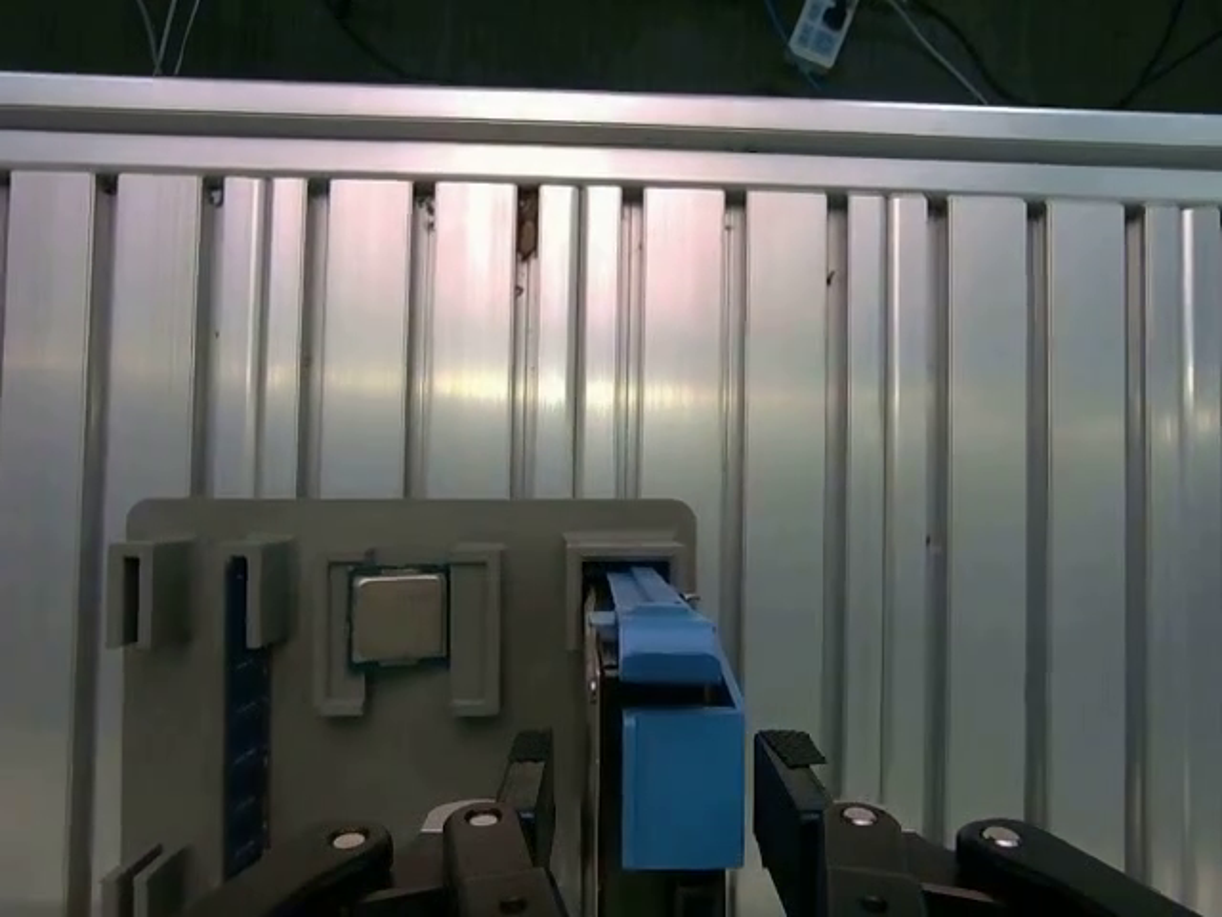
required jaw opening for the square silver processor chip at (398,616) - 3cm.
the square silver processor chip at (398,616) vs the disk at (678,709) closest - The disk.
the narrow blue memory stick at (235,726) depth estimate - 25cm.
